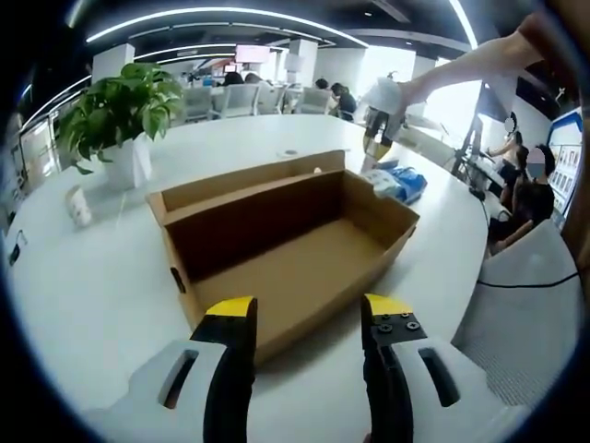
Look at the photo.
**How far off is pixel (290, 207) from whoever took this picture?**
28.7cm

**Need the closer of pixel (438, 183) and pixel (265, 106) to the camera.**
pixel (438, 183)

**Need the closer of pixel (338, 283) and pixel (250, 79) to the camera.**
pixel (338, 283)

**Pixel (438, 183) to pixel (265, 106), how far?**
241.8cm

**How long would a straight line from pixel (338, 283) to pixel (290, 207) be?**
12.9cm

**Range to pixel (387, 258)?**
22.5cm

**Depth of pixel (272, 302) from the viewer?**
21.5cm

